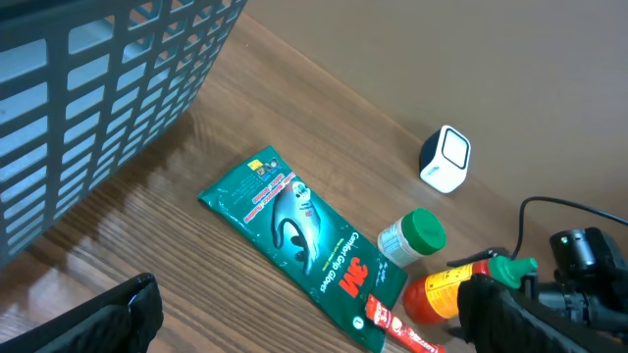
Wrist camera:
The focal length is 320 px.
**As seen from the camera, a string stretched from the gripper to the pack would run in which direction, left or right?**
left

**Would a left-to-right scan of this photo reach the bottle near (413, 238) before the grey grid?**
no

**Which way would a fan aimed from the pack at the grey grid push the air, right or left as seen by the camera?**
left

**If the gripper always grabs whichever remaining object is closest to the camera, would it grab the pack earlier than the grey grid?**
no

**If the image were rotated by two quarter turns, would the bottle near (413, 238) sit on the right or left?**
left

